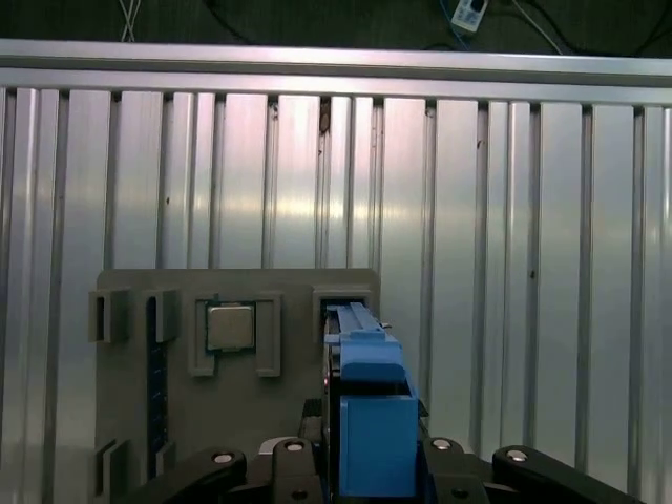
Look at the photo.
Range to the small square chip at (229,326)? Approx. 11.5 inches
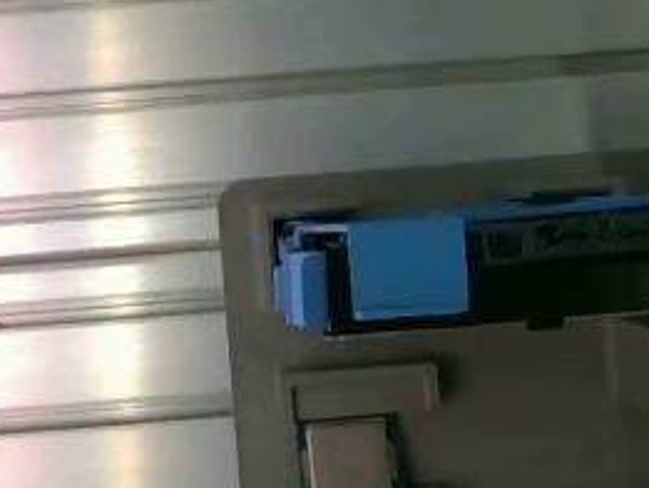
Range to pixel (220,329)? Approx. 14.9 inches
